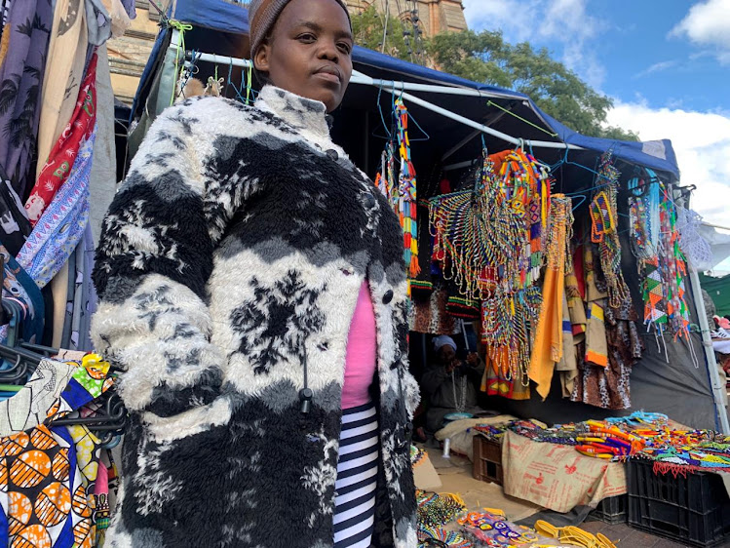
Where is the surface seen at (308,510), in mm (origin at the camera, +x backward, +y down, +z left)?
(-822, 430, 103)

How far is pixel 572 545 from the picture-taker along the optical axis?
2.87 m

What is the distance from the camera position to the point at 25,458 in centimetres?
112

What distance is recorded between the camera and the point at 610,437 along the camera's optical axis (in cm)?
374

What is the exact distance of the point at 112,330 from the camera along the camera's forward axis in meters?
0.78

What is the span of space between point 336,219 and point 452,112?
3.06 m

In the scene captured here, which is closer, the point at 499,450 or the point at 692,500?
the point at 692,500

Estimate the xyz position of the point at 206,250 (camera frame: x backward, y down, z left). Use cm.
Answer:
(-88, -5, 31)

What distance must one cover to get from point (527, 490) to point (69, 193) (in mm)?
3805

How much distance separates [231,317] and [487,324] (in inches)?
136

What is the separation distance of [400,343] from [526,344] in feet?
10.8

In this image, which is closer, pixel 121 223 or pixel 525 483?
pixel 121 223

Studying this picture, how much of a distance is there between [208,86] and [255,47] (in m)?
1.53

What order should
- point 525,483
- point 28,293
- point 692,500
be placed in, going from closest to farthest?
point 28,293, point 692,500, point 525,483

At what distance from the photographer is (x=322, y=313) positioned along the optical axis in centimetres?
92

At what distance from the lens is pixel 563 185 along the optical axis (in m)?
4.62

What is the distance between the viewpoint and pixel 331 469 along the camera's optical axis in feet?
2.85

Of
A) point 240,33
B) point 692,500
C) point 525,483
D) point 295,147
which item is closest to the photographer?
point 295,147

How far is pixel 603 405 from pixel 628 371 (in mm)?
431

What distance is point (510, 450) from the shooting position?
3984 millimetres

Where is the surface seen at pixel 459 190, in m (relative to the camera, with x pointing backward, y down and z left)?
(-3.95, -0.73, -0.82)

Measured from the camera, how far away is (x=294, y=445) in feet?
2.75

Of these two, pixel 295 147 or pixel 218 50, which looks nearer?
pixel 295 147
